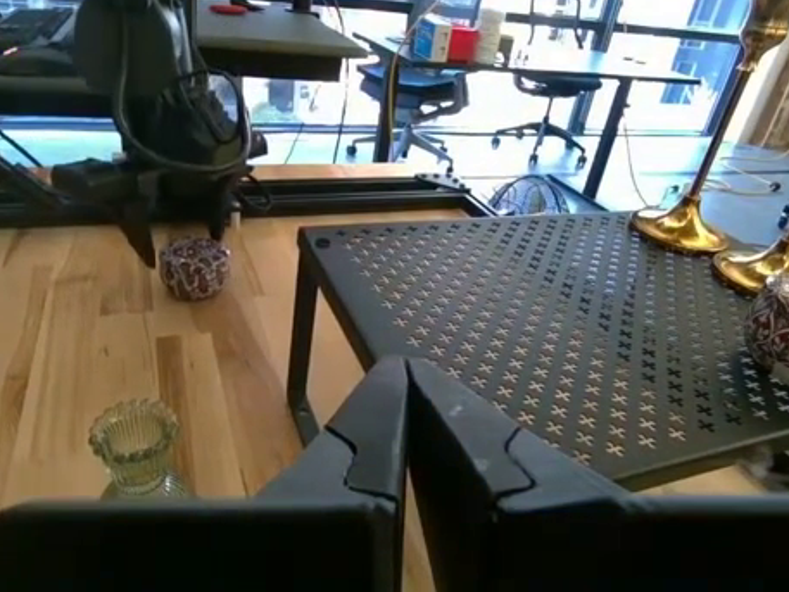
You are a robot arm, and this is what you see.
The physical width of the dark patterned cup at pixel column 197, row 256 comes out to 61 mm.
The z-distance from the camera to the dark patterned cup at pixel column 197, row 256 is 492 mm.
